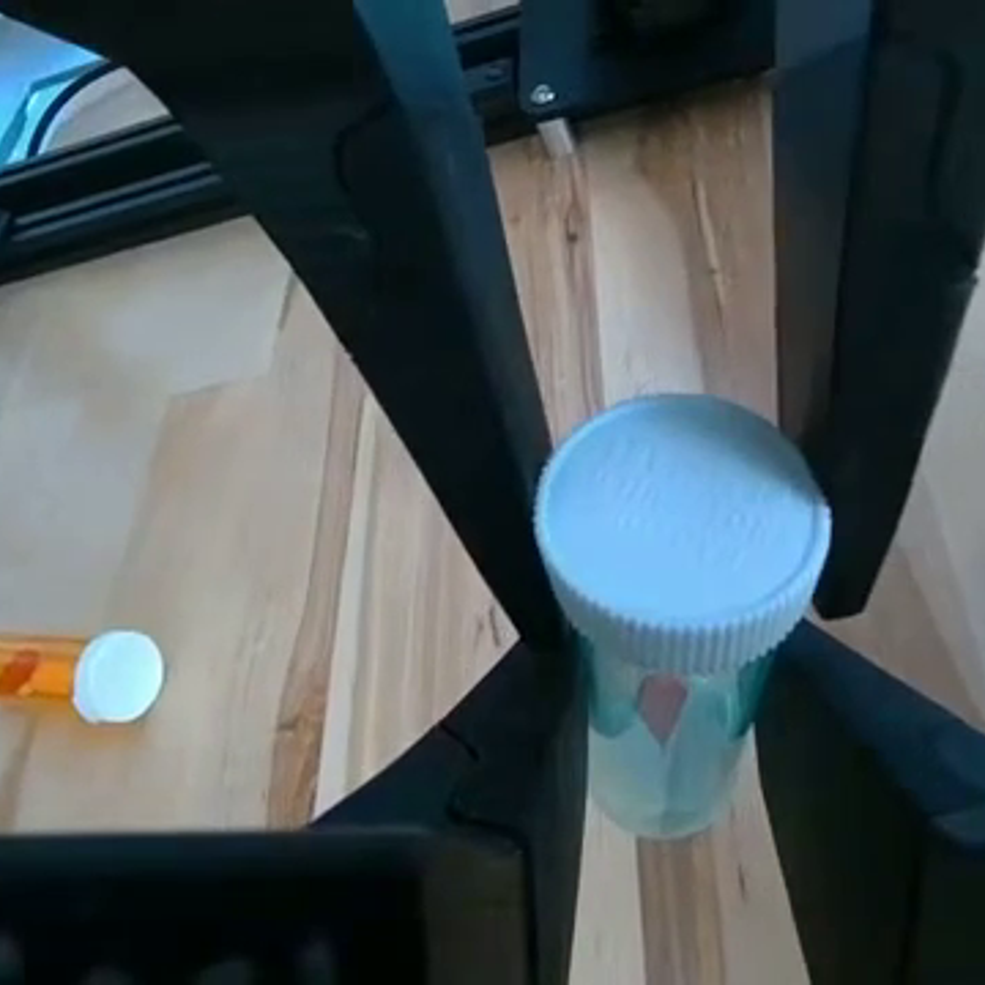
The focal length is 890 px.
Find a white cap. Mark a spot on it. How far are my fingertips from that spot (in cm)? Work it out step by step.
Where the fingertips would meet: at (675, 644), depth ≈ 10.9 cm
White cap: at (685, 523), depth ≈ 7.9 cm
Ahead = object depth - fingertip depth = 7.9 - 10.9 = -3.0 cm
Right of the fingertips ≈ -0.2 cm
Down from the fingertips ≈ -1.6 cm
Distance = √(ahead² + right² + down²) = √((-3.0)² + (-0.2)² + (-1.6)²) = 3.4 cm
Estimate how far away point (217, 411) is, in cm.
33.6
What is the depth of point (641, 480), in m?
0.08
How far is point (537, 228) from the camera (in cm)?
34.3
